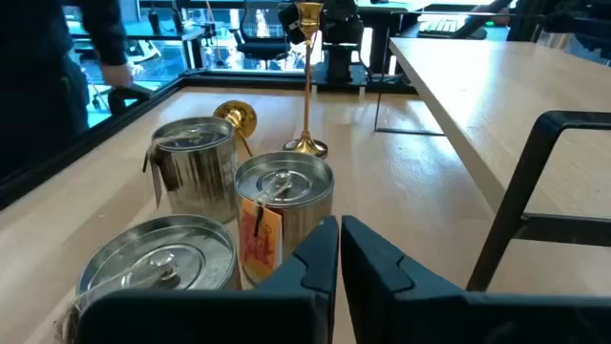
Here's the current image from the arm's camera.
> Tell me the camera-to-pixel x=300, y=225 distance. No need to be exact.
20 cm
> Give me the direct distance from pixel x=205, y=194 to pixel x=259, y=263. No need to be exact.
12 cm
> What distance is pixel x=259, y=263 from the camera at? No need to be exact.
21 cm
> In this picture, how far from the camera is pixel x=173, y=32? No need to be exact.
193 cm
